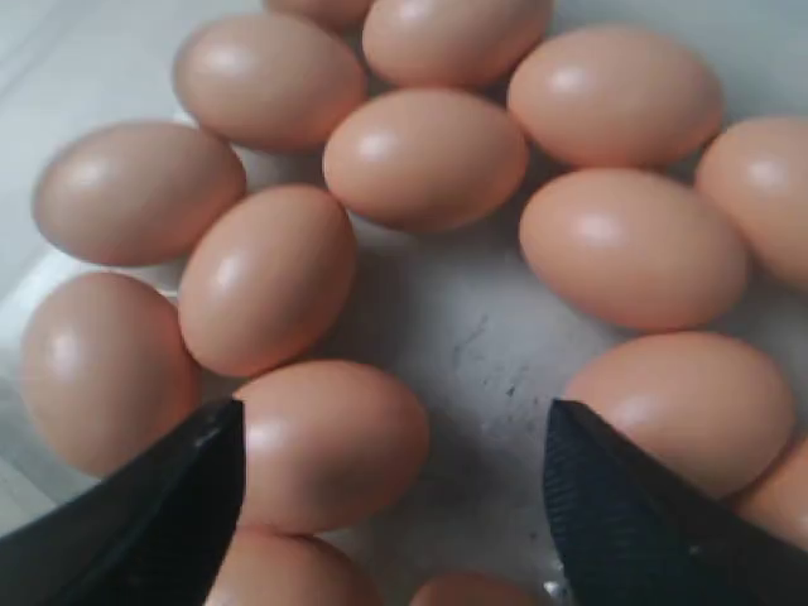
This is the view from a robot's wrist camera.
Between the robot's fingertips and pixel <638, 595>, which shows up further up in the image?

The robot's fingertips are further up in the image.

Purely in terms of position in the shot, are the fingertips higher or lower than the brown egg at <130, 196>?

The fingertips are lower in the shot.

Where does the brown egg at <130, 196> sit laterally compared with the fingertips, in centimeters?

The arm's lateral step to align the jaws with the brown egg at <130, 196> is 6.9 cm left.

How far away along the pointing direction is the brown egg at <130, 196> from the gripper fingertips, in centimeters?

The remaining forward travel before the fingers are even with the brown egg at <130, 196> is 5.8 cm.

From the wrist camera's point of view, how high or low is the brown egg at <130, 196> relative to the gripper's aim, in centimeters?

On the wrist cam picture, the brown egg at <130, 196> is away from where the fingers aim, vertically, by 3.5 cm up.

